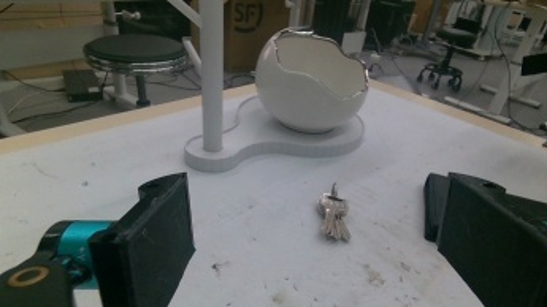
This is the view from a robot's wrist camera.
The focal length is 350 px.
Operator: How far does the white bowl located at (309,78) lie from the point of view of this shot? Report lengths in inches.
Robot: 13.8 inches
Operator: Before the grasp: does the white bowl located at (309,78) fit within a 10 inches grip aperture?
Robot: Yes
